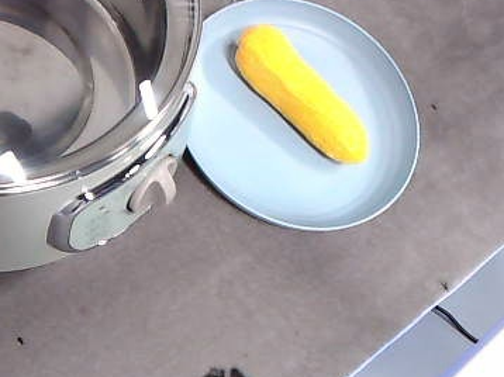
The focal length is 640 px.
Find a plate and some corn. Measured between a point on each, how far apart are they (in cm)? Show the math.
Plate: at (247, 148), depth: about 48.9 cm
Corn: at (272, 64), depth: about 49.0 cm
Offset in the image plane: about 6.8 cm
Depth offset = 49.0 - 48.9 = 0.1 cm
Total distance = sqrt(offset in the image plane^2 + depth offset^2) = sqrt(6.8^2 + 0.1^2) = 6.8 cm
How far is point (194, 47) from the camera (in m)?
0.348
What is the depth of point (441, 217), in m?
0.518
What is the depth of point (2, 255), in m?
0.359
